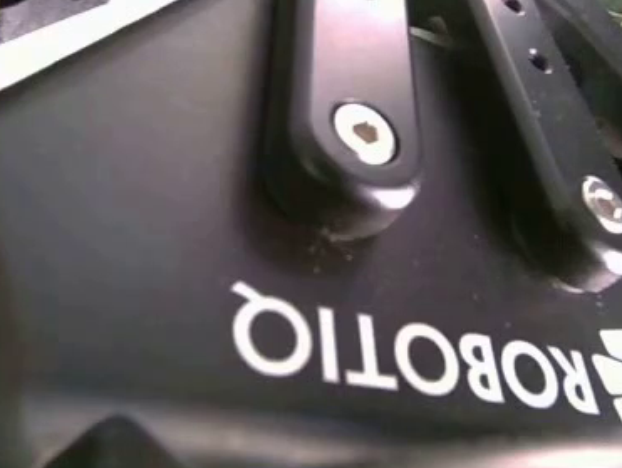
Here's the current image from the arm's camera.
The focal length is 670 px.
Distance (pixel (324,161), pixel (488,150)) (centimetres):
4
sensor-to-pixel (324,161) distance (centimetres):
7
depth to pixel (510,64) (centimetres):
10
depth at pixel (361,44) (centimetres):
8
